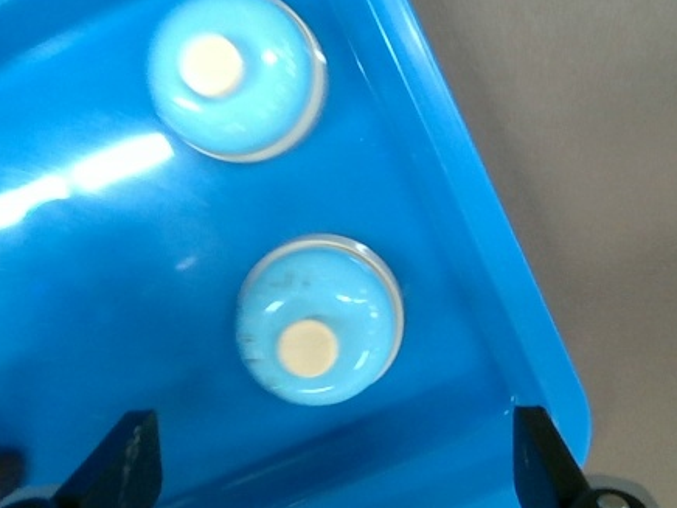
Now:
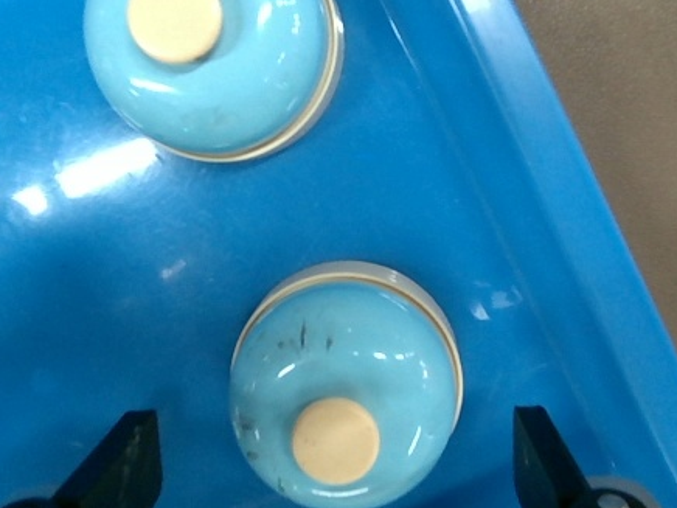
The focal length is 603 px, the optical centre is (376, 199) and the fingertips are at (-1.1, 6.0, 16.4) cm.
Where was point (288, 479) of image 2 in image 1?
[274, 376]
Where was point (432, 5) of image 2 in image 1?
[384, 55]
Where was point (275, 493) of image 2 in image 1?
[265, 391]
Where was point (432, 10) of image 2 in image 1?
[384, 58]
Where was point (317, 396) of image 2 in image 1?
[297, 319]
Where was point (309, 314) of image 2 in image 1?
[294, 266]
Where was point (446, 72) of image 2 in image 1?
[395, 101]
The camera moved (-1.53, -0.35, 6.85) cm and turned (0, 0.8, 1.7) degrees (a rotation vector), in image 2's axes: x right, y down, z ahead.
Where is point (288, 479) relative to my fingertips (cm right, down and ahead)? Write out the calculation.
Match in image 1: (274, 376)
Lens distortion: small
With the camera's turn undone = (274, 376) rotated by (0, -0.8, -1.7) degrees = (271, 380)
Shift in y = 380 - 479 = -99 px
Pixels from centre = 380 - 199 = 181 px
Depth = (focal length · move down - pixels from centre · move ahead) / shift = (603 · (-0.35) - 181 · 6.85) / (-99) = (-211.05 - 1239.85) / (-99) = -1450.9 / (-99) = 14.7 cm
Right of the camera = (x - centre x) · depth / focal length = (288 - 376) · 14.7 / 603 = -2.1 cm
Down from the camera = (y - centre y) · depth / focal length = (479 - 199) · 14.7 / 603 = 6.8 cm
From the fingertips = (right, down, depth) - fingertips = (-2.1, 6.8, 14.7) - (-1.1, 6.0, 16.4) = (-1.0, 0.8, -1.7) cm
If I closed now, would that point be between the fingertips? yes
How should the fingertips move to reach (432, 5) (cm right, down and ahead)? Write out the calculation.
Match in image 1: (384, 55)
Lens distortion: small
With the camera's turn undone = (384, 55) rotated by (0, -0.8, -1.7) degrees = (371, 55)
Shift in x = 371 - 432 = -61 px
Pixels from centre = 371 - 376 = -5 px
Depth = (focal length · move right - pixels from centre · move ahead) / shift = (603 · (-1.53) - (-5) · 6.85) / (-61) = (-922.59 - (-34.25)) / (-61) = -888.34 / (-61) = 14.6 cm
Right of the camera = (x - centre x) · depth / focal length = (432 - 376) · 14.6 / 603 = 1.4 cm
Down from the camera = (y - centre y) · depth / focal length = (5 - 199) · 14.6 / 603 = -4.7 cm
From the fingertips = (right, down, depth) - fingertips = (1.4, -4.7, 14.6) - (-1.1, 6.0, 16.4) = (2.5, -10.7, -1.8) cm
If I closed now, would that point be between the fingertips? no
